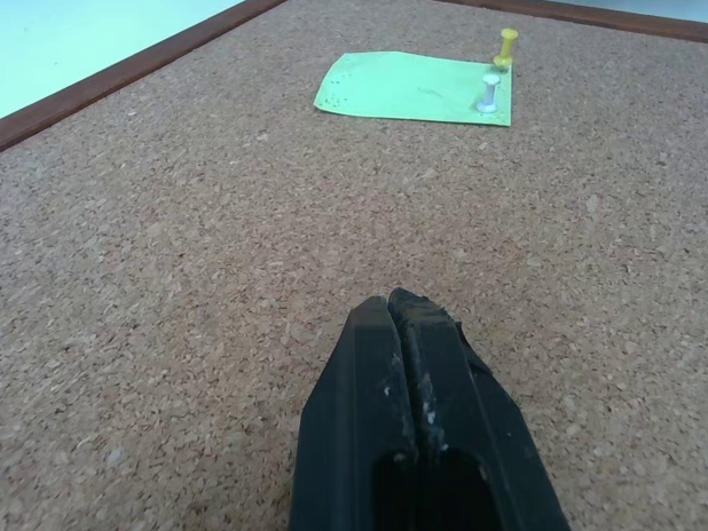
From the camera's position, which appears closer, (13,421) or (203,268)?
(13,421)

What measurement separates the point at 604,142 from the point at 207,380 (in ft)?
0.484

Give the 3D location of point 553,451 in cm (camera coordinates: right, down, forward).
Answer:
(3.9, 3.7, 8.9)

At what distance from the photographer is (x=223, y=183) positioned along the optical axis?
0.146 m

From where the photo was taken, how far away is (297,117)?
17.1 centimetres

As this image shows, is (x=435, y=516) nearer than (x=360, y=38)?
Yes

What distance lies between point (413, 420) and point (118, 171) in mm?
137

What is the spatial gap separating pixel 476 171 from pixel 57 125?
0.512ft

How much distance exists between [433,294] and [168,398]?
0.217 ft

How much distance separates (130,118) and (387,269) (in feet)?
0.403

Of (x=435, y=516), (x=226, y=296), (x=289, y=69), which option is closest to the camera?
(x=435, y=516)

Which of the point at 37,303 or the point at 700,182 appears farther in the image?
the point at 700,182

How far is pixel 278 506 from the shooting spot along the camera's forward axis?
8.4 cm

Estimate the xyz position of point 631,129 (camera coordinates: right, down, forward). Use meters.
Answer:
(0.099, -0.048, 0.161)

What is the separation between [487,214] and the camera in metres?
0.134

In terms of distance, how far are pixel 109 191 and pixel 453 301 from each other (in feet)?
0.369

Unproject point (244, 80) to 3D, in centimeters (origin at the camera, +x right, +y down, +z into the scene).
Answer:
(-4.6, -7.7, 19.0)

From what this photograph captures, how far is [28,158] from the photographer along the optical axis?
0.159 meters

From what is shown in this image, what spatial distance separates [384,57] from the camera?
201 millimetres

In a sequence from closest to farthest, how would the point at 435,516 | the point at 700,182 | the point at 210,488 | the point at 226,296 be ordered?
the point at 435,516 → the point at 210,488 → the point at 226,296 → the point at 700,182

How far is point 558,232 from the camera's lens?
128 millimetres

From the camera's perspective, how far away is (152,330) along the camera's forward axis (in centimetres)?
11.0

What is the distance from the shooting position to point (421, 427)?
0.060 meters
